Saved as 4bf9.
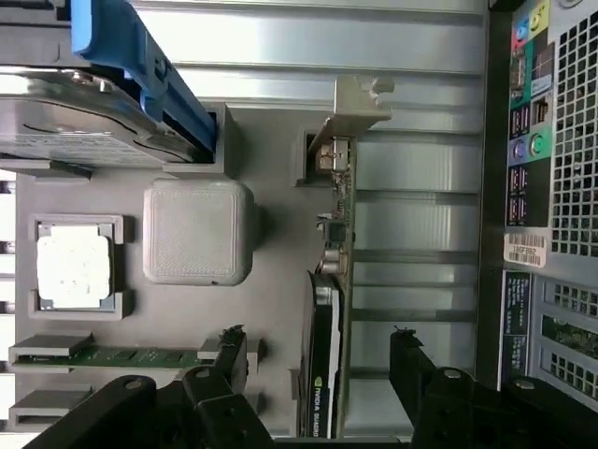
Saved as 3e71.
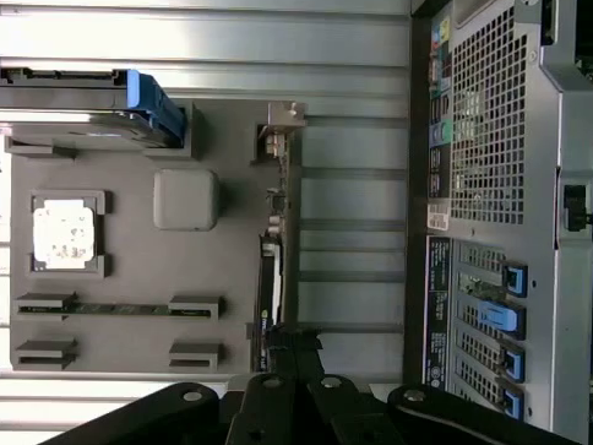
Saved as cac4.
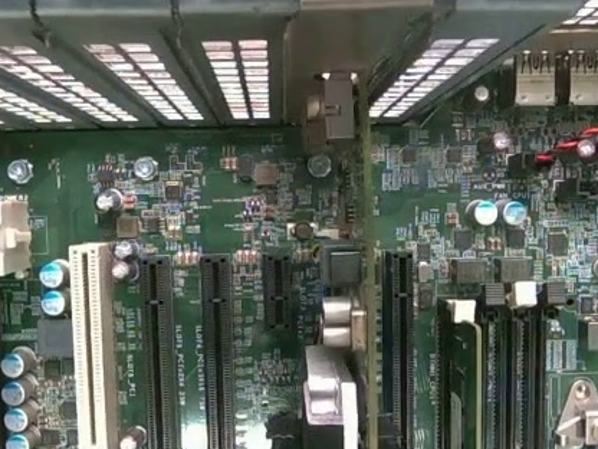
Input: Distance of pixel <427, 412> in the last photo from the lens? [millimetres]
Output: Around 196mm.
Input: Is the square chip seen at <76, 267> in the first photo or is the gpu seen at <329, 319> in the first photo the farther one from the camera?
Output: The square chip.
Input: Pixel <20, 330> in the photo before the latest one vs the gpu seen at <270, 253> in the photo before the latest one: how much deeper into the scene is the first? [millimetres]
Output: Around 58mm.
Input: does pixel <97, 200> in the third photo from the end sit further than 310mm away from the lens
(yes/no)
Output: No.
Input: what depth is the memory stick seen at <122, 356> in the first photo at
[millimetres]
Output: Around 224mm.
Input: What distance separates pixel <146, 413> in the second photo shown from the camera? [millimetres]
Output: Around 92mm.
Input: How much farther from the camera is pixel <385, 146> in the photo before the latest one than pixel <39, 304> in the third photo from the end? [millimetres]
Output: 148mm.
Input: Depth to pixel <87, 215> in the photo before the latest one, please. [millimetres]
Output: Around 338mm.
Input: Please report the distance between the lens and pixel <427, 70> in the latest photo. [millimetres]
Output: Around 123mm.
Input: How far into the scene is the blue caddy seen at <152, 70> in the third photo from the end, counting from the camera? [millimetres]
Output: Around 105mm.
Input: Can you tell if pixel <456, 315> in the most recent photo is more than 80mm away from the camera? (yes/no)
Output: Yes.
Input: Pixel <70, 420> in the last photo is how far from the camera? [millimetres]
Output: Around 192mm.
